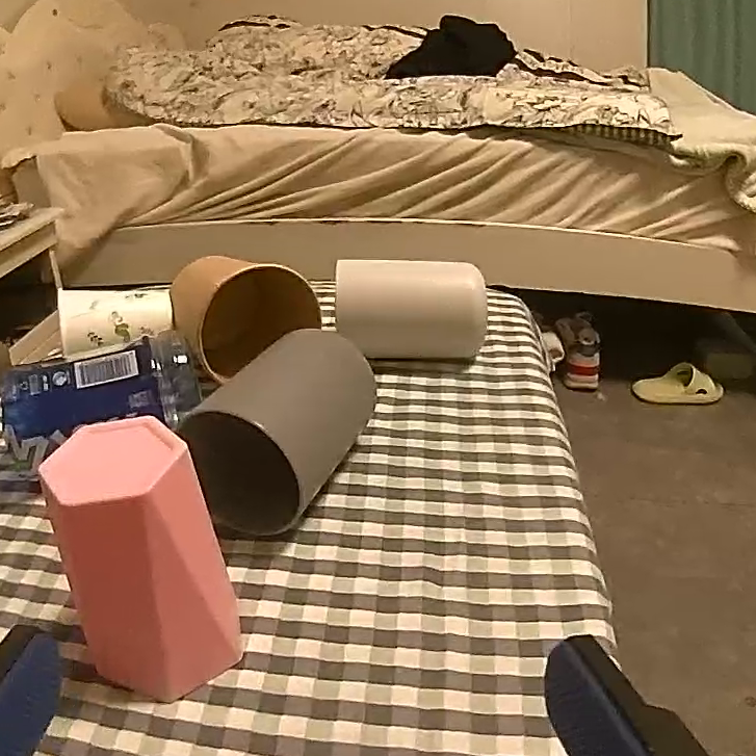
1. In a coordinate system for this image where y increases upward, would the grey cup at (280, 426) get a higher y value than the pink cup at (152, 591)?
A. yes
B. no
A
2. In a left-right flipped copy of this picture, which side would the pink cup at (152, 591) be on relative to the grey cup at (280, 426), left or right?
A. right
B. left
A
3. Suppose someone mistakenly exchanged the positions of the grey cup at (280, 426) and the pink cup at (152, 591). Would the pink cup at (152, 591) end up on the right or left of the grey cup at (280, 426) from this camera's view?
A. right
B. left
A
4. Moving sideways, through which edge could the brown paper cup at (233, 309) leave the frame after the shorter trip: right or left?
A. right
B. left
B
